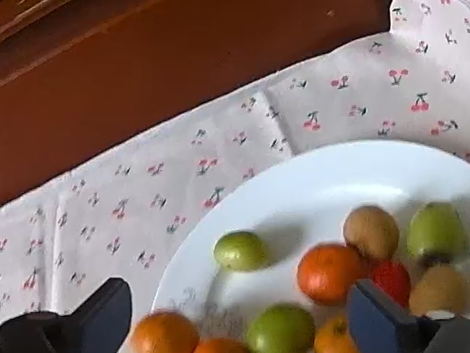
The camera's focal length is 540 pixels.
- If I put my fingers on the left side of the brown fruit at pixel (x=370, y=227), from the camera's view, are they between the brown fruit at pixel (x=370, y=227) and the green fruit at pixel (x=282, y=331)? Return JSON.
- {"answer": "yes"}
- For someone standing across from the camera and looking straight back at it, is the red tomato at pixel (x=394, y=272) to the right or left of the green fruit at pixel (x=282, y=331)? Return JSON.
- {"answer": "left"}
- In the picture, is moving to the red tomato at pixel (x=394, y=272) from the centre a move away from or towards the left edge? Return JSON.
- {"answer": "away from"}
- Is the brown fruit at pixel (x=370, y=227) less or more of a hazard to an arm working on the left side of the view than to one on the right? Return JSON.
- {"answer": "less"}
